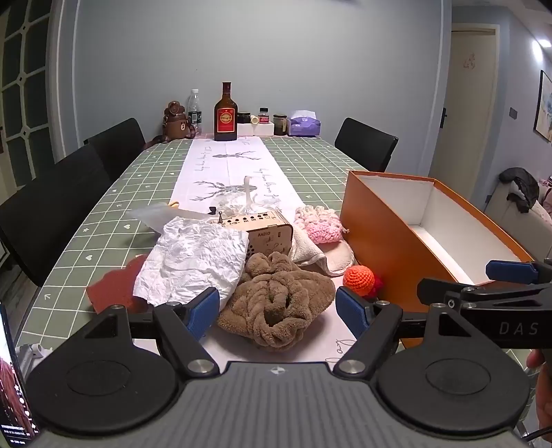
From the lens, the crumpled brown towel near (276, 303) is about 250 mm away.
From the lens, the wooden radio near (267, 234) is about 342 mm away.
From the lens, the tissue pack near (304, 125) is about 1135 mm away.
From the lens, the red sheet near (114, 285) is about 270 mm away.
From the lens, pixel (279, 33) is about 947 mm away.
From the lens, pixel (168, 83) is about 969 mm away.
